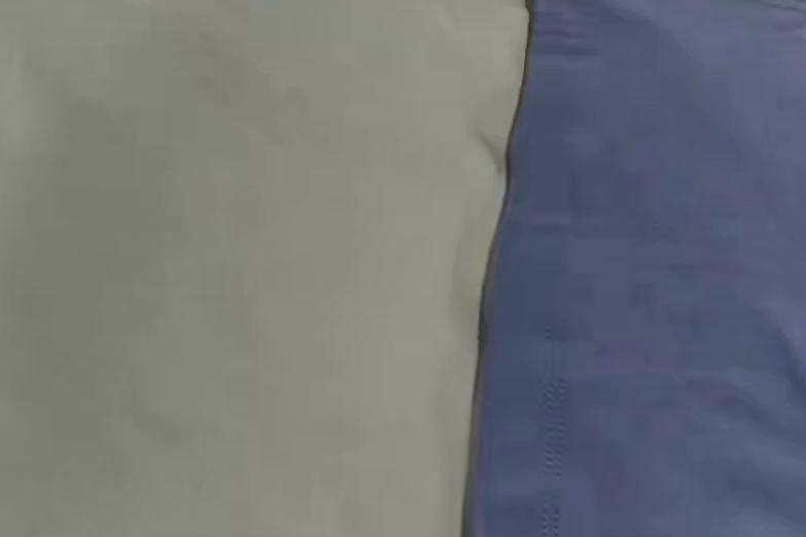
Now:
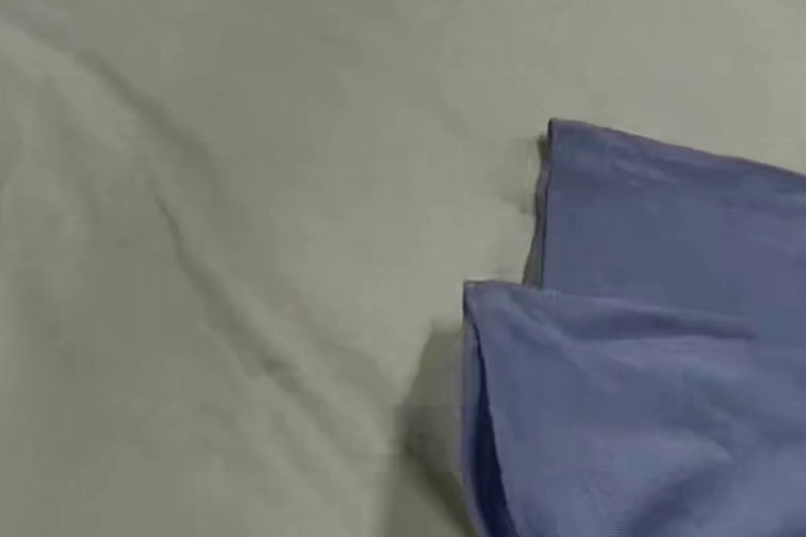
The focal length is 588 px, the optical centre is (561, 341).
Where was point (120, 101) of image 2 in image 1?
out of view
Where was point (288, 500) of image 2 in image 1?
[300, 185]
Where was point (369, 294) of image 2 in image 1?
[380, 60]
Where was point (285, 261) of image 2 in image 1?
[303, 48]
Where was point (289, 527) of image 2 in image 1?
[299, 203]
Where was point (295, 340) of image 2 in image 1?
[311, 89]
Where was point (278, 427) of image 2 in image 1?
[294, 140]
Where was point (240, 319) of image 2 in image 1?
[261, 82]
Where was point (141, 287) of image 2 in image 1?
[167, 78]
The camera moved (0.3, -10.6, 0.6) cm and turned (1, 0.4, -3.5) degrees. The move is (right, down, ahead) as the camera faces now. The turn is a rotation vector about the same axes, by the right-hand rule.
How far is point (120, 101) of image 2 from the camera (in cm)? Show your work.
Match in image 1: out of view, so can't triangulate
Depth: about 28.1 cm
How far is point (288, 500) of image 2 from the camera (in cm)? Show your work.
Match in image 1: (300, 185)
Lens distortion: too large to triangulate
Depth: about 17.4 cm
